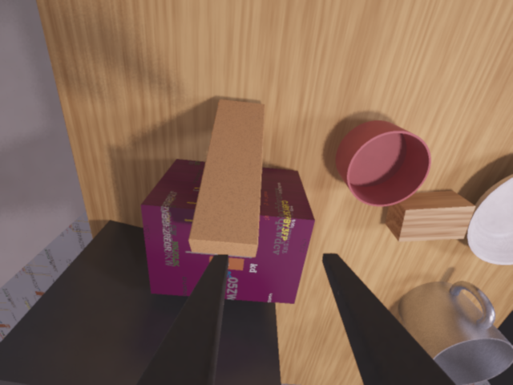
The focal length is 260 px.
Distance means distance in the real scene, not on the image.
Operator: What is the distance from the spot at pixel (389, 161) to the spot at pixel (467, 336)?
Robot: 20.2 cm
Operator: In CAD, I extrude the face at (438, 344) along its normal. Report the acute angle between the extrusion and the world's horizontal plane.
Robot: 1°
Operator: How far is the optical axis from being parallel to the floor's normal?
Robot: 28°
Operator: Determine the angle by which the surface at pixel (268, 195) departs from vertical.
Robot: 0°
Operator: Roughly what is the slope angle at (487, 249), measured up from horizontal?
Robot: 51°
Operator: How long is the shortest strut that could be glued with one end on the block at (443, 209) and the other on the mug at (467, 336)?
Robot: 7.2 cm
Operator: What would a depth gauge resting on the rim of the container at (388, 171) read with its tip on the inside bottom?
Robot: 3.7 cm
